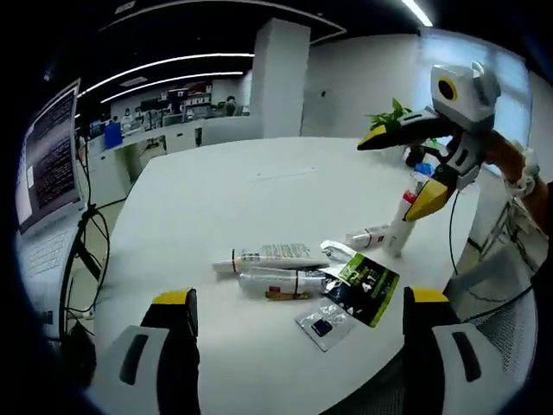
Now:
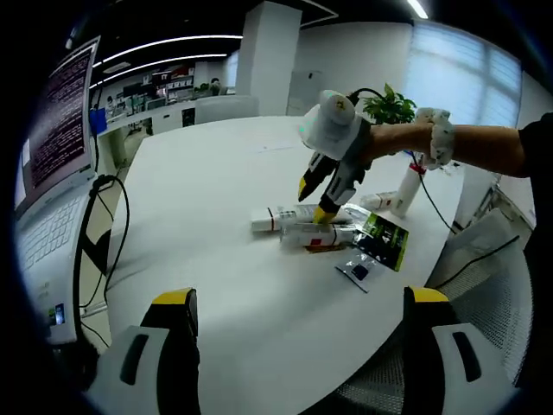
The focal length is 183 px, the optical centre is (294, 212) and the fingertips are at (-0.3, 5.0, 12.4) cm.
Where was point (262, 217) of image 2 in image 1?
[223, 259]
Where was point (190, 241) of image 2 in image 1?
[161, 275]
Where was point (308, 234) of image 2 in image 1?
[266, 281]
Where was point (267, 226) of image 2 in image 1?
[229, 268]
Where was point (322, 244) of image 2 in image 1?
[283, 292]
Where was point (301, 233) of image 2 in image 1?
[258, 279]
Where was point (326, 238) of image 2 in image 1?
[286, 286]
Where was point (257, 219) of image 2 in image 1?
[218, 261]
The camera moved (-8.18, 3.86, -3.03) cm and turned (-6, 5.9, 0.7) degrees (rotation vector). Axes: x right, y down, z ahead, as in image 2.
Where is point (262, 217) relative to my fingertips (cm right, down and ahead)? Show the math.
Same point in image 1: (223, 259)
Lens distortion: too large to triangulate
Depth ≈ 27.9 cm
Right of the camera = (x − centre x) × depth / focal length = (262 − 294) × 27.9 / 183 = -4.9 cm
Down from the camera = (y − centre y) × depth / focal length = (217 − 212) × 27.9 / 183 = 0.8 cm
From the fingertips = (right, down, depth) − fingertips = (-4.9, 0.8, 27.9) − (-0.3, 5.0, 12.4) = (-4.6, -4.2, 15.5) cm
Between the fingers? no
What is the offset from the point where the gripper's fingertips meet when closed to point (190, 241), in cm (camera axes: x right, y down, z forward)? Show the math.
Same point in image 1: (161, 275)
Lens distortion: too large to triangulate
Depth ≈ 25.5 cm
Right of the camera ≈ -16.6 cm
Down from the camera ≈ 4.6 cm
From the fingertips = (right, down, depth) − fingertips = (-16.6, 4.6, 25.5) − (-0.3, 5.0, 12.4) = (-16.3, -0.4, 13.1) cm
Between the fingers? no
